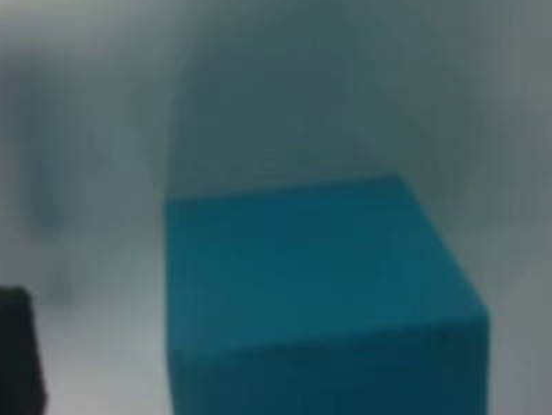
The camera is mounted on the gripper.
Q1. In its own camera frame, must the tool tip rise or drop to point straight at the cube at (321, 305)? Answer in JSON.
A1. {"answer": "up"}

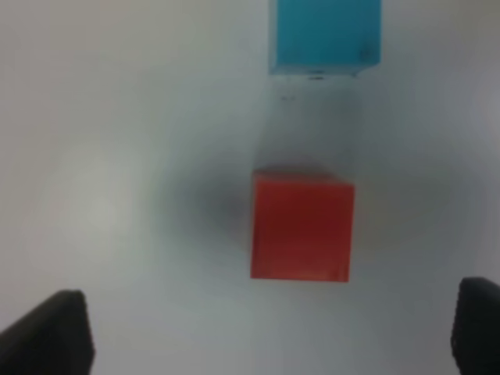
Q2. In its own camera frame, must the tool tip rise or drop to point straight at the blue block at (324, 35)? Answer in JSON.
A2. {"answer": "up"}

